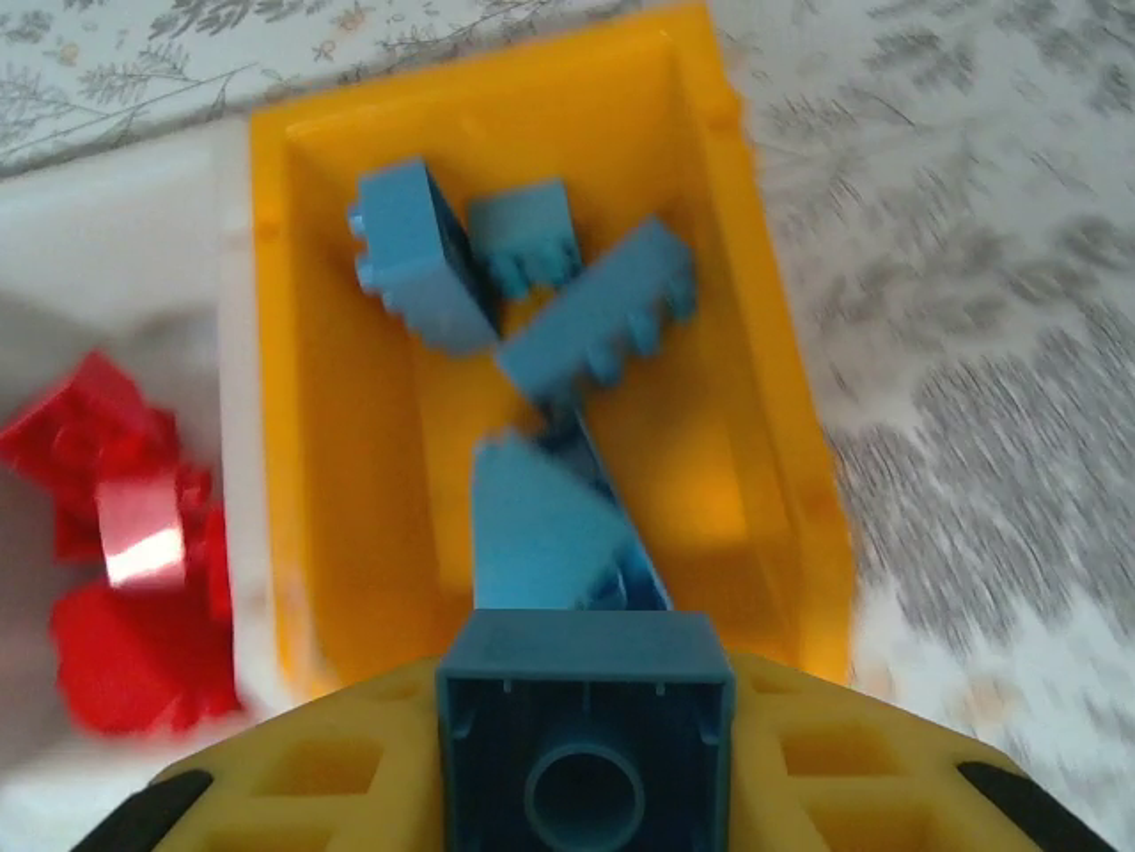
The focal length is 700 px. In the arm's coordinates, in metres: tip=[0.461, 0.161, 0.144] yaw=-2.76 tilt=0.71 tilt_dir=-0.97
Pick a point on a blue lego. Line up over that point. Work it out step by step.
Blue lego: pixel (586, 719)
Going straight down, the gripper lands at: (581, 689)
Gap right in the image ~ 0.006 m
Gap up in the image ~ 0.001 m
Image right, in the arm's axes = (cos(yaw), sin(yaw)) = (cos(-2.76), sin(-2.76)) = (-0.928, -0.372)
Image up, in the arm's axes = (-sin(yaw), cos(yaw)) = (0.372, -0.928)
Move = gap right * image right + gap up * image up = 0.006 * (-0.928, -0.372) + 0.001 * (0.372, -0.928) = (-0.005, -0.003) m
New position = tip + move = (0.461, 0.161) + (-0.005, -0.003) = (0.456, 0.158) m
Length of the move = sqrt((-0.005)**2 + (-0.003)**2) = 0.006 m
Already lined up (within 0.02 m)? 0.006 < 0.02, so yes
